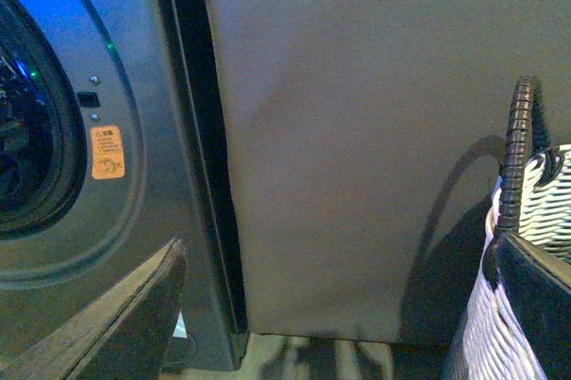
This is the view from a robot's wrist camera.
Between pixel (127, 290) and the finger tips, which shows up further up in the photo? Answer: the finger tips
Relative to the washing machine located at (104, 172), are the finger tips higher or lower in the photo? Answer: lower
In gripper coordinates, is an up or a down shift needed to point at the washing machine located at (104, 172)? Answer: down
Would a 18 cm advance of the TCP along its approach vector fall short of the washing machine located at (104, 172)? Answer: yes
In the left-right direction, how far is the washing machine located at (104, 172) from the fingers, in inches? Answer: 8.2 in to the left
